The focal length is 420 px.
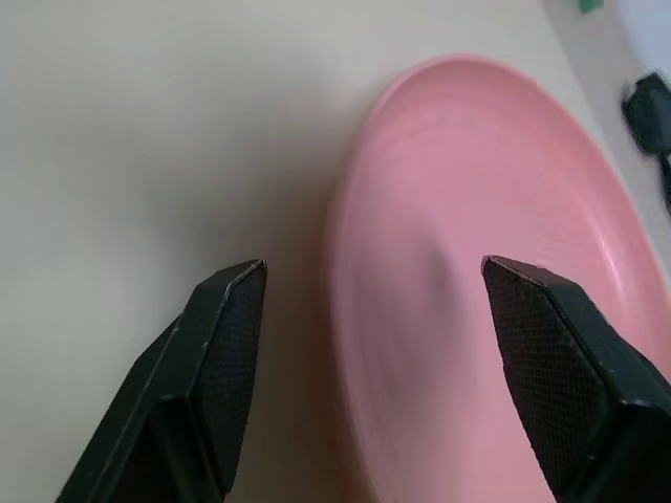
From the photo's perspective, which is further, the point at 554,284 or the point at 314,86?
the point at 314,86

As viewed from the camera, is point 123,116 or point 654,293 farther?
point 654,293

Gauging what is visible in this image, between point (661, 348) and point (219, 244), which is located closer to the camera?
point (219, 244)

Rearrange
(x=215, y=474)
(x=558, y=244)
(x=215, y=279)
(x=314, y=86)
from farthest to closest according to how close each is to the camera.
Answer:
(x=558, y=244)
(x=314, y=86)
(x=215, y=279)
(x=215, y=474)

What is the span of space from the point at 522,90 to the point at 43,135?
0.180m

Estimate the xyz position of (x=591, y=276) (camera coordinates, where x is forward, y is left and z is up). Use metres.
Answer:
(0.197, -0.126, -0.012)

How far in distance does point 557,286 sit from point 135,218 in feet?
0.289

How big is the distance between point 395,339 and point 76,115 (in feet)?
0.310

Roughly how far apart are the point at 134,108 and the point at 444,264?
10.1 cm

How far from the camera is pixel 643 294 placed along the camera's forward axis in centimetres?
20.9

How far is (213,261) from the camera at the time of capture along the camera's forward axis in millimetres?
98

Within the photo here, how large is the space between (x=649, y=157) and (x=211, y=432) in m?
0.423

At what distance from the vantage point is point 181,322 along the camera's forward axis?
70 mm

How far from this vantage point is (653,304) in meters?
0.210

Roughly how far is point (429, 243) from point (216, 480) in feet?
0.312

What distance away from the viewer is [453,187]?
6.12 inches

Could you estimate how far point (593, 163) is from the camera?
0.203 metres

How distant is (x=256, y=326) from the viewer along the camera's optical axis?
0.091 m

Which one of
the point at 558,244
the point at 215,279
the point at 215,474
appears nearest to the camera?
the point at 215,474

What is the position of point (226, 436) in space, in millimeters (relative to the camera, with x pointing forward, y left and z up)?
(68, 17, -31)

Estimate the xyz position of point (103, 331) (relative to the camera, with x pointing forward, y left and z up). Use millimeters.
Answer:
(81, 45, -16)

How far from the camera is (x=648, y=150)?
1.093 ft

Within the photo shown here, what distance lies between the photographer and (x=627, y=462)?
0.058m
